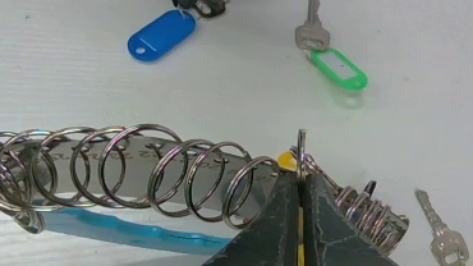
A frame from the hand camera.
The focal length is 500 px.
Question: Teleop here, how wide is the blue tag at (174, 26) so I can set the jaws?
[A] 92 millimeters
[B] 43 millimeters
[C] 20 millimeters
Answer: [C]

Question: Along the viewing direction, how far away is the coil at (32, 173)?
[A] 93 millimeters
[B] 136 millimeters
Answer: [B]

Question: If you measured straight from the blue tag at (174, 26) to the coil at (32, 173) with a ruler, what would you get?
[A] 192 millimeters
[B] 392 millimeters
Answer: [A]

